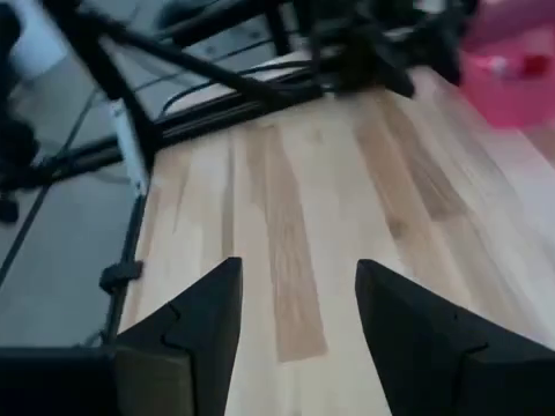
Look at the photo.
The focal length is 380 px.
the point at 76,83 depth from viewpoint ... 349.2cm
the point at 69,82 distance to camera ... 357.0cm
the point at 155,225 depth ... 52.4cm
the point at 137,138 camera range ... 61.6cm
sensor-to-point at 412,17 distance ... 38.7cm
point-to-point distance the point at 476,341–the point at 76,83 ... 412.6cm
the point at 476,341 z distance from camera ... 6.2cm
